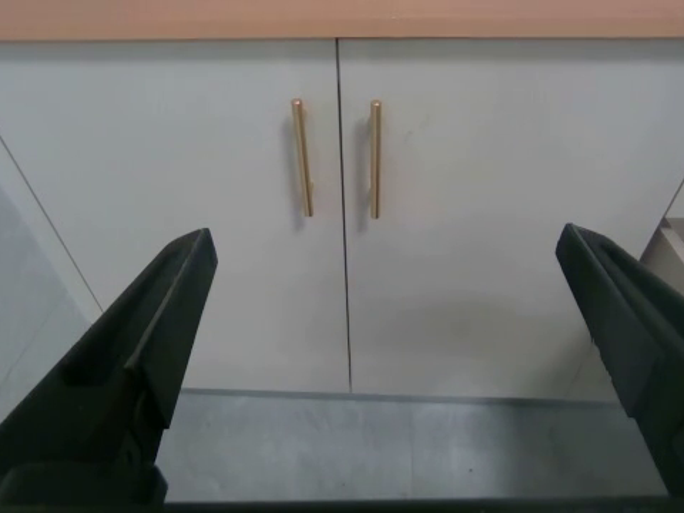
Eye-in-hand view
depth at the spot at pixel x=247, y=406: 98 cm
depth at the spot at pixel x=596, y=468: 88 cm
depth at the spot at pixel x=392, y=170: 54 cm
